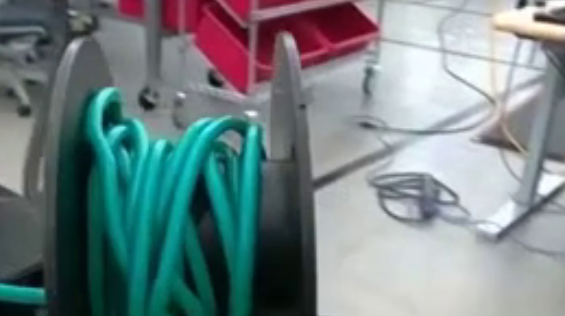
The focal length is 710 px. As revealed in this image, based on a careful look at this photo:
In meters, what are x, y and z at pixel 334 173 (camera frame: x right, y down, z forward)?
(0.213, 0.069, 3.008)

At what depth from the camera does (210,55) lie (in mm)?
3342

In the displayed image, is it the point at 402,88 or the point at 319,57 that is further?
the point at 402,88

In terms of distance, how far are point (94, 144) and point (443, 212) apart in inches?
105.26

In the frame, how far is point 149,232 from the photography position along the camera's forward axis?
4.47 inches

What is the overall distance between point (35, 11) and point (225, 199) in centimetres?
369.5

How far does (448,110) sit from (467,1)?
1990 millimetres

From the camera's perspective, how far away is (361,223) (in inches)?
102.14

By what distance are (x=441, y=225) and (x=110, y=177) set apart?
257.9 centimetres

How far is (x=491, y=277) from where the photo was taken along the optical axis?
2286 mm

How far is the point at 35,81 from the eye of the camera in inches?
148.56

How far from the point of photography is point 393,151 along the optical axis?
3282 millimetres

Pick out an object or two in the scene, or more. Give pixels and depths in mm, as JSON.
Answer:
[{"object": "small spool", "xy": [169, 251], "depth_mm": 113}]

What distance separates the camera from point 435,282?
225.0 centimetres

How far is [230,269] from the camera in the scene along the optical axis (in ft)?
0.374

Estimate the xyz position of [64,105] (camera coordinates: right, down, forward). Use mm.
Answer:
(-35, -8, 112)

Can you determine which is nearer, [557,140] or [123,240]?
[123,240]

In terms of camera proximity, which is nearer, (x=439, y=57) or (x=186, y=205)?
(x=186, y=205)
